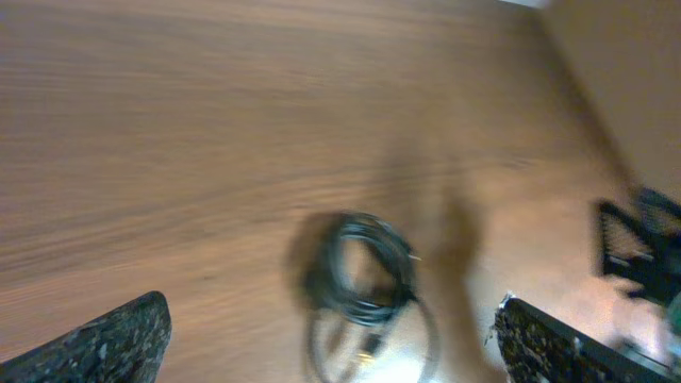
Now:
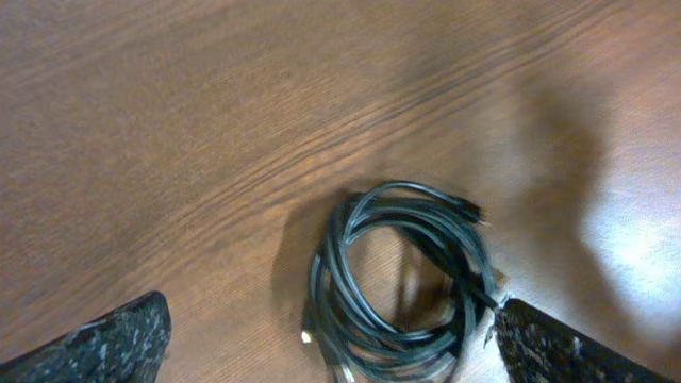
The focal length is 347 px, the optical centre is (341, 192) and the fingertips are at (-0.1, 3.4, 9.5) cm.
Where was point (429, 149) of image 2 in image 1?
[390, 207]
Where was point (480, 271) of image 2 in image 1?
[409, 282]
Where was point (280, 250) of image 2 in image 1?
[295, 236]
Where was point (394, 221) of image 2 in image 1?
[368, 239]
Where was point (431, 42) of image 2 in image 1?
[400, 151]
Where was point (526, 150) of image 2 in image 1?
[441, 226]
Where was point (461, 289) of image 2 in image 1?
[397, 288]
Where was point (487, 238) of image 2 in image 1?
[415, 267]
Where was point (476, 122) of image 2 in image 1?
[417, 202]
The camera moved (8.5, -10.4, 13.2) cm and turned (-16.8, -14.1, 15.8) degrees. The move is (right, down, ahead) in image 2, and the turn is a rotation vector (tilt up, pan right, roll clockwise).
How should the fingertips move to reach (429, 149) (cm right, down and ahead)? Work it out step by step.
In image 1: (390, 207)
Lens distortion: small
With the camera's turn undone = (390, 207) rotated by (16.8, 14.1, -15.8) degrees = (473, 73)
Shift in y = 73 - 149 = -76 px
Pixels from centre = 73 - 192 = -119 px
Depth = (focal length × move down - pixels from centre × move ahead) / shift = (347 × (-10.4) - (-119) × 13.2) / (-76) = (-3608.8 - (-1570.8)) / (-76) = -2038 / (-76) = 26.8 cm
Right of the camera = (x - centre x) × depth / focal length = (429 - 341) × 26.8 / 347 = 6.8 cm
Down from the camera = (y - centre y) × depth / focal length = (149 - 192) × 26.8 / 347 = -3.3 cm
Offset = (right, down, depth) - fingertips = (6.8, -3.3, 26.8) - (-0.1, 3.4, 9.5) = (6.9, -6.7, 17.3) cm
Between the fingers? no
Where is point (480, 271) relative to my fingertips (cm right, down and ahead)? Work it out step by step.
In image 1: (409, 282)
Lens distortion: small
With the camera's turn undone = (409, 282) rotated by (16.8, 14.1, -15.8) degrees = (510, 147)
Shift in y = 147 - 271 = -124 px
Pixels from centre = 147 - 192 = -45 px
Depth = (focal length × move down - pixels from centre × move ahead) / shift = (347 × (-10.4) - (-45) × 13.2) / (-124) = (-3608.8 - (-594)) / (-124) = -3014.8 / (-124) = 24.3 cm
Right of the camera ≈ 9.9 cm
Down from the camera ≈ 5.7 cm
Offset = (right, down, depth) - fingertips = (9.9, 5.7, 24.3) - (-0.1, 3.4, 9.5) = (10.0, 2.3, 14.8) cm
Between the fingers? no
